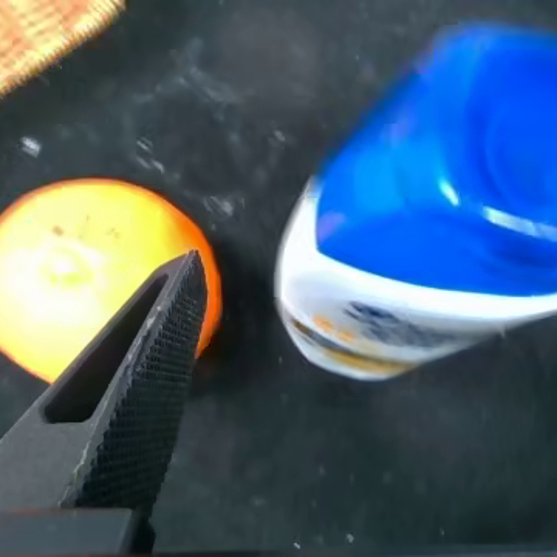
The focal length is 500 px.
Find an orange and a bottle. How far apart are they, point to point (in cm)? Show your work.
Orange: at (75, 245), depth ≈ 14.5 cm
Bottle: at (519, 178), depth ≈ 6.3 cm
Difference across the image ≈ 10.1 cm
Depth difference = 14.5 - 6.3 = 8.2 cm
Straight-line distance = √(difference across the image² + depth difference²) = √(10.1² + 8.2²) = 13.0 cm
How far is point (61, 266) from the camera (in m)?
0.143
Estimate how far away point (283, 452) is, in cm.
20.2
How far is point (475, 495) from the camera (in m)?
0.207
